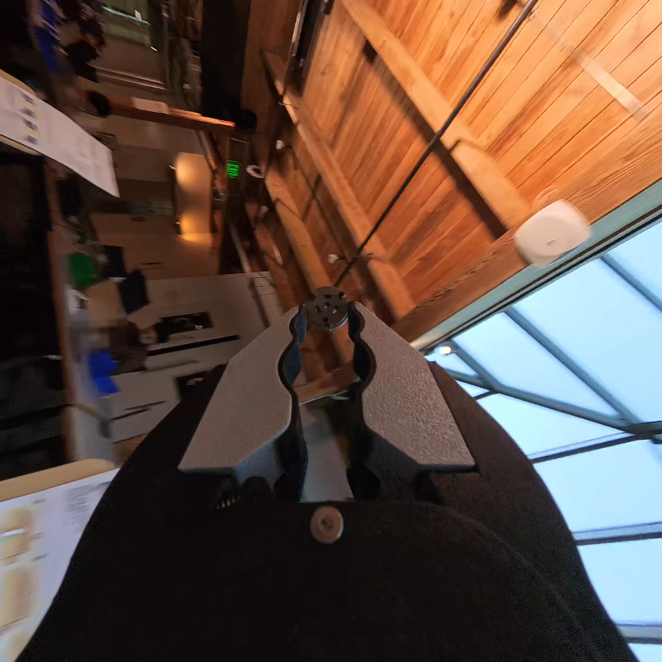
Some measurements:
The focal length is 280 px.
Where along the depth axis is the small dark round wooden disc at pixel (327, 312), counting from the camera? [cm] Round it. 15 cm
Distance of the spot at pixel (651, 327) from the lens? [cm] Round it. 225 cm
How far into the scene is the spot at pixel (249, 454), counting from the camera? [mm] 66 mm
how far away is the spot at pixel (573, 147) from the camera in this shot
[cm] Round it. 165 cm
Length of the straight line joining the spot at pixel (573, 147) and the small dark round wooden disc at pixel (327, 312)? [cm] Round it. 234 cm
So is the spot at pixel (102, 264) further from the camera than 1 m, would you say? yes
